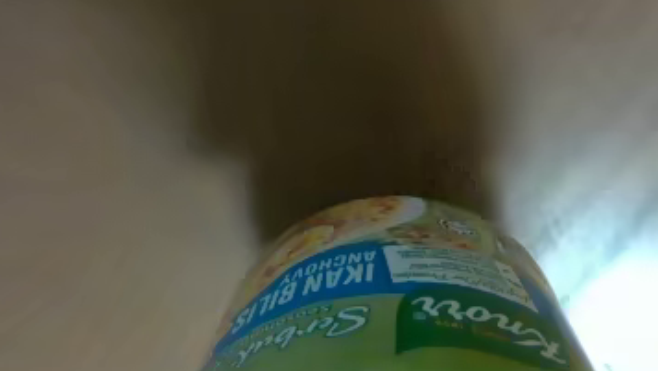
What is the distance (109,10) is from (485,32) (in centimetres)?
7.8

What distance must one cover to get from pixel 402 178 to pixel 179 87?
0.052 metres

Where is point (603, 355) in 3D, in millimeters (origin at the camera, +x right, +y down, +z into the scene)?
(71, 44, 143)

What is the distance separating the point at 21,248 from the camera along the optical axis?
0.157 metres

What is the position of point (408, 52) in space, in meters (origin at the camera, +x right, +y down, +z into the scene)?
(0.017, -0.028, 0.127)

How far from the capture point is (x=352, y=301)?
8.2cm

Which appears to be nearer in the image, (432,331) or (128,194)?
(432,331)

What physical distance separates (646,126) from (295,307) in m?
0.088

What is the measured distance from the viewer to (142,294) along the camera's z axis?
0.157 metres

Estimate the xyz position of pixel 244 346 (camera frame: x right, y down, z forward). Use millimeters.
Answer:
(-11, 22, 84)

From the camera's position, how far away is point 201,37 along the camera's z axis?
133 millimetres

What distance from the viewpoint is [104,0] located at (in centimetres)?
13.4

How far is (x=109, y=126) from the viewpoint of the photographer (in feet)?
0.469

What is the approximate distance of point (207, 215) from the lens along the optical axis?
14.7cm

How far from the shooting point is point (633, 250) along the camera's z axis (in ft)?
0.436

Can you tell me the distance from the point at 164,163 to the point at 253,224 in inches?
0.95

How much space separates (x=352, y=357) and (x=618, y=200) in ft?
0.288

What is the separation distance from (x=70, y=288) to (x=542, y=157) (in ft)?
0.394

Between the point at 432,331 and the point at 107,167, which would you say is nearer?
the point at 432,331

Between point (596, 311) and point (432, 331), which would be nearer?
point (432, 331)

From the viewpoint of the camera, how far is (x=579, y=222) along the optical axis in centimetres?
13.3
